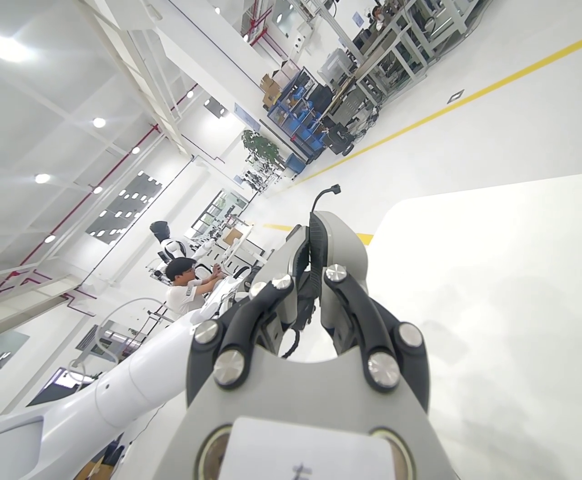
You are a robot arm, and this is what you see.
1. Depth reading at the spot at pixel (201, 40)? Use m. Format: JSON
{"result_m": 4.01}
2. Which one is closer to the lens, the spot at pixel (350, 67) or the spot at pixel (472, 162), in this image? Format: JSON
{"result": "spot at pixel (472, 162)"}
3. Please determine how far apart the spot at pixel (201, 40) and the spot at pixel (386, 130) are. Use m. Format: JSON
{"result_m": 4.14}
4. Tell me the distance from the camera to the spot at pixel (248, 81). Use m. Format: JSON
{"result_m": 4.43}
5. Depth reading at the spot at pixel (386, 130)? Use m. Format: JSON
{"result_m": 2.83}
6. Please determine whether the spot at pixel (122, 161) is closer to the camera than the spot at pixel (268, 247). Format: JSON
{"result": false}
